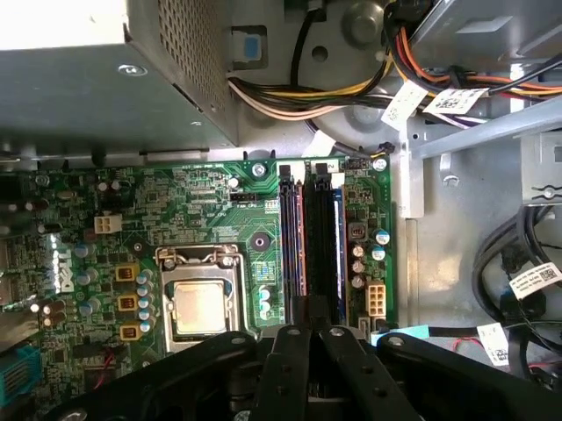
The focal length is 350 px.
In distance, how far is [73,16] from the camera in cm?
6.5

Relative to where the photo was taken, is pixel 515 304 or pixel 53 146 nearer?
pixel 53 146

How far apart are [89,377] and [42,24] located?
0.720ft

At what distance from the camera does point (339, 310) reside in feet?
0.64

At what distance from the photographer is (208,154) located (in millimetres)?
214

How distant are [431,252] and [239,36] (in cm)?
18.4

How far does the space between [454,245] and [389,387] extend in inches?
6.73

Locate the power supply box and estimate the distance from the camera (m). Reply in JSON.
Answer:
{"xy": [88, 79], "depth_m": 0.084}

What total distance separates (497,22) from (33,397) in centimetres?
32.5

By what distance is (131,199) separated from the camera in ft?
0.69

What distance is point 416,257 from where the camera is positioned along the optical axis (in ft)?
0.74

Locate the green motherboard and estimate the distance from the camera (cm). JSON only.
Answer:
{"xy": [219, 201], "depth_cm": 21.0}

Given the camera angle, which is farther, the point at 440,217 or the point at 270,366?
the point at 440,217

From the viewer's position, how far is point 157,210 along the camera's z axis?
21.0 cm

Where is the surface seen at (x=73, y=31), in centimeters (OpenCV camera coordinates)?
(-4.0, -3.5, 6.5)

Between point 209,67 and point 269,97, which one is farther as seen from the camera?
point 269,97

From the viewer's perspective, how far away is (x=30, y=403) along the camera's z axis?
0.707 feet

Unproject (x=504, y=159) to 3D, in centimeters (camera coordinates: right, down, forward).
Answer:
(14.5, -3.6, 22.3)

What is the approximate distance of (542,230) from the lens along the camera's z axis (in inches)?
8.83

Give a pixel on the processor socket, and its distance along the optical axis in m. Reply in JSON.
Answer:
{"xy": [201, 307], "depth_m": 0.209}
